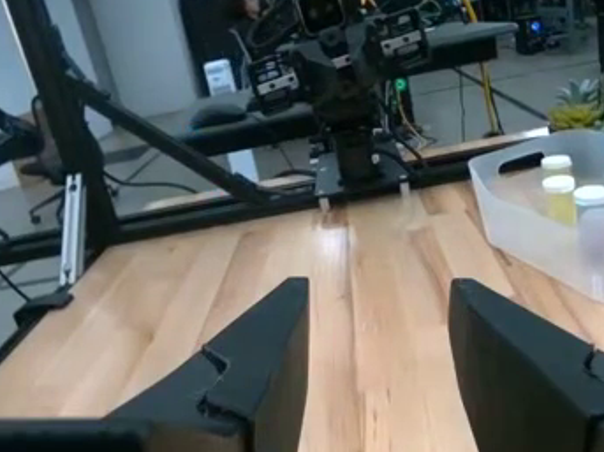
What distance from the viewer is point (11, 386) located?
50.9 cm

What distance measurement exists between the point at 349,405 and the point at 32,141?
0.775 metres

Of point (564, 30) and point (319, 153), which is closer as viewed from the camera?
point (319, 153)

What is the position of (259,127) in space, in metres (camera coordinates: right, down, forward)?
(-0.077, -0.182, 1.052)

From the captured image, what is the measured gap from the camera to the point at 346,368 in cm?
42.4

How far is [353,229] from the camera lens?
2.196 feet

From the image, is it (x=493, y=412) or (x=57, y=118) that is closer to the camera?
(x=493, y=412)

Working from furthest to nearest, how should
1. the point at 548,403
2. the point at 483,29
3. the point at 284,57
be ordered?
the point at 483,29, the point at 284,57, the point at 548,403

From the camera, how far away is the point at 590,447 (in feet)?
0.196

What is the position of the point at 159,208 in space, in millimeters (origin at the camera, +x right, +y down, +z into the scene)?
(-206, -26, 844)

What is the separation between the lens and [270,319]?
0.087 meters

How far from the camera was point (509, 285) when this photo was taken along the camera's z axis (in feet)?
1.552

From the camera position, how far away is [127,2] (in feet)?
14.867

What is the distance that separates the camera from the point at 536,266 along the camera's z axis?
19.08 inches

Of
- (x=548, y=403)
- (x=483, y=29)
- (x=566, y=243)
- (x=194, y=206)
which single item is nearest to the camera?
(x=548, y=403)

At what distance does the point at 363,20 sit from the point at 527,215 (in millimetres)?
256

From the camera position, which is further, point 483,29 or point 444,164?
point 483,29

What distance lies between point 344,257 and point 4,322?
0.377 metres

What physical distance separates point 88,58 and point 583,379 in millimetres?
5104

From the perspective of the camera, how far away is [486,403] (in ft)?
0.288

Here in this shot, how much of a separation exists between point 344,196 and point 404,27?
0.249m

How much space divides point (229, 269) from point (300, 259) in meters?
0.080

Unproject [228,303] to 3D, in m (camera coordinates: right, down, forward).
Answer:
(-0.071, 0.075, 0.566)
